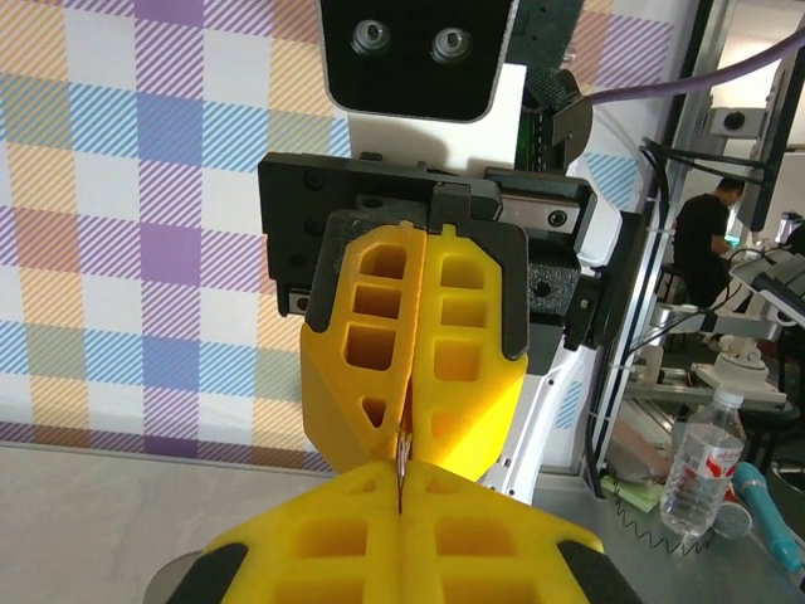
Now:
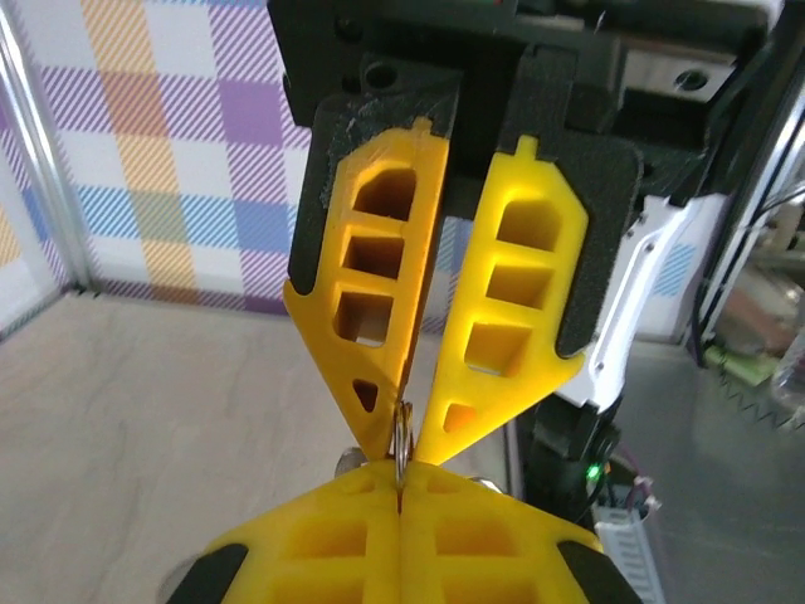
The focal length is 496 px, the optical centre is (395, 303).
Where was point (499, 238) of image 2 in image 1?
moved
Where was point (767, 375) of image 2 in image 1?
[656, 502]
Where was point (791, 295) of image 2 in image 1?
[665, 425]
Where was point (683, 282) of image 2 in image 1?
[575, 417]
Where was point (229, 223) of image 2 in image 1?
[135, 359]
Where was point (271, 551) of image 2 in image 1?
on the gripper
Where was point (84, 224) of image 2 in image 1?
out of view
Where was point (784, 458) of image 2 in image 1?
[680, 585]
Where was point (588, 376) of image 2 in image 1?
hidden
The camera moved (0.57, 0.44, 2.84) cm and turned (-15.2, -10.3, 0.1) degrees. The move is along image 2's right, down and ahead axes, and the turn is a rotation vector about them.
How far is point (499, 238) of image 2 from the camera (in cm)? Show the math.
Same point in image 1: it moved, so can't triangulate
Estimated depth ≈ 9.7 cm
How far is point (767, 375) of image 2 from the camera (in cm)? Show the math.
Same point in image 1: (656, 502)
Lens distortion: small
Without the rotation = (656, 502) rotated by (15.2, 10.3, -0.1) degrees = (759, 374)
Disparity in x = 759 - 767 = -8 px, too small to triangulate
Estimated depth ≈ 69.9 cm
